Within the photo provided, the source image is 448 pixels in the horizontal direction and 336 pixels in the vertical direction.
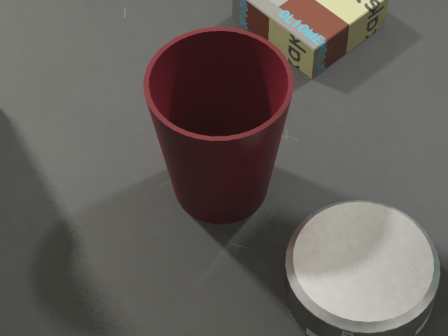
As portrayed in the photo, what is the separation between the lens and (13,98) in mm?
712

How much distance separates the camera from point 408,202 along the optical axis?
2.162ft

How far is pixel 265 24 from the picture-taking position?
0.72 m

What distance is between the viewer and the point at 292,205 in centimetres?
65.9

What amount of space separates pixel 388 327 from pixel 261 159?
114 millimetres

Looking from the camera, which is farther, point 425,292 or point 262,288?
point 262,288

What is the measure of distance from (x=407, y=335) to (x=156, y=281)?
0.479 ft

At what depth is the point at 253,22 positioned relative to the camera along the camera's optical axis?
2.405ft

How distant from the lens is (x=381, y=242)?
601 millimetres

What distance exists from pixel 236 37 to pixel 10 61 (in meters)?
0.19

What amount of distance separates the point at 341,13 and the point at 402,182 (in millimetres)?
124

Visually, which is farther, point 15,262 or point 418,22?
point 418,22

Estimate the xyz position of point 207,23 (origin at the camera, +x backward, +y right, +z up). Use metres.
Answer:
(-0.750, -0.011, 0.100)

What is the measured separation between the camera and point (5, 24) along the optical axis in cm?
75.2

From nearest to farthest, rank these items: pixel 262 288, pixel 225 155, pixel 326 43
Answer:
pixel 225 155 → pixel 262 288 → pixel 326 43

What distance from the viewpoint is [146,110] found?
0.70 metres

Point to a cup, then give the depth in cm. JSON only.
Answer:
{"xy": [219, 103], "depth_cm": 65.2}

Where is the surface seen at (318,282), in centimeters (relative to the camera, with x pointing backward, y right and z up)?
(-58.6, 5.1, -6.2)
